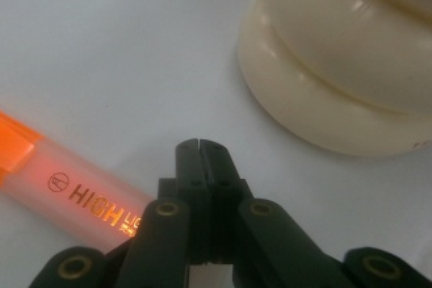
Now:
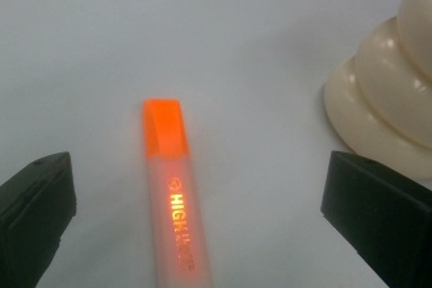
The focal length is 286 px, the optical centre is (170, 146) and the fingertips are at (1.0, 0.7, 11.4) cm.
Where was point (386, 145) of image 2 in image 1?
[331, 116]
